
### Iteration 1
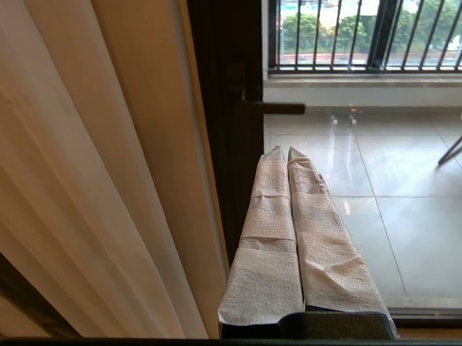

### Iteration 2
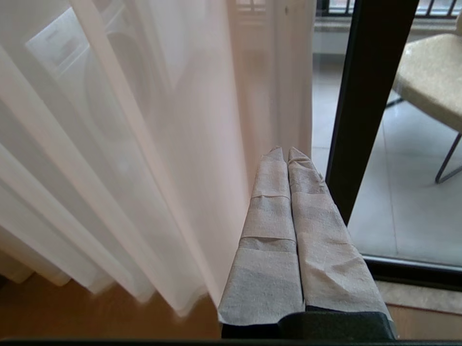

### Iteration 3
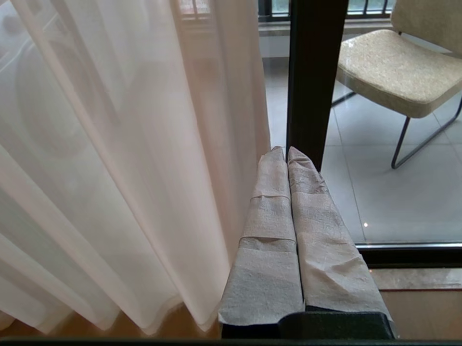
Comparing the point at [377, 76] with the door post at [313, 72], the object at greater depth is the point at [377, 76].
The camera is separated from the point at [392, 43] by 133.6 cm.
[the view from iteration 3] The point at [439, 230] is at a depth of 110.2 cm.
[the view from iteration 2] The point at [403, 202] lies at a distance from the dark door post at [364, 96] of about 86.9 cm.
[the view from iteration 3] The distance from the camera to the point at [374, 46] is 132.3 cm.
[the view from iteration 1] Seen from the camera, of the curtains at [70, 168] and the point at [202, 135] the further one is the point at [202, 135].
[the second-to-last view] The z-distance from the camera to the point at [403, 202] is 121.9 cm.
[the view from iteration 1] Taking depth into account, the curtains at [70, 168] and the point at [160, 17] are 21.5 cm apart.
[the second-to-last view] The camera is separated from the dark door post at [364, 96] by 53.6 cm.
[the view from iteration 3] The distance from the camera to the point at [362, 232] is 114.4 cm.
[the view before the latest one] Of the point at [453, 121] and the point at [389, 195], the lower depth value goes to the point at [453, 121].
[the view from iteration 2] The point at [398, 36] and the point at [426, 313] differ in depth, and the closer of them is the point at [398, 36].
